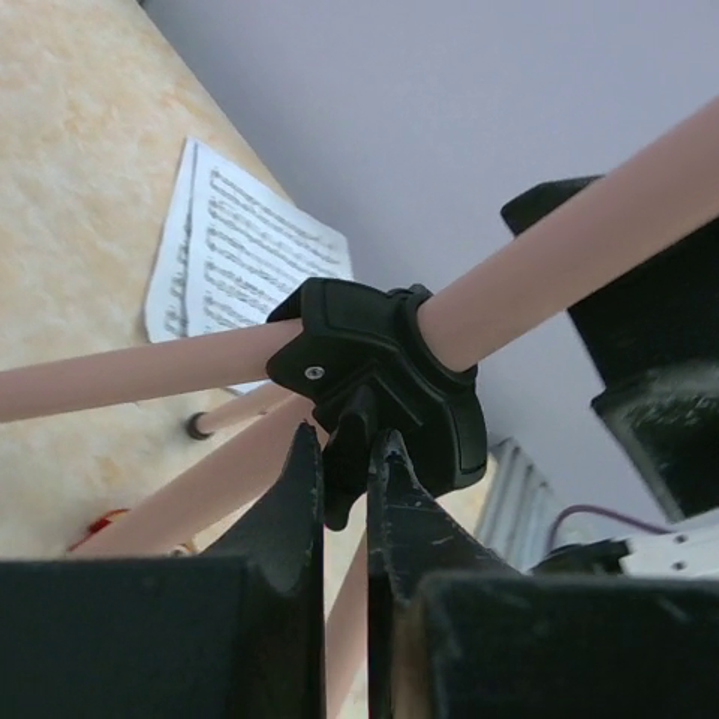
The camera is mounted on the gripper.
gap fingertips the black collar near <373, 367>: 19 millimetres.
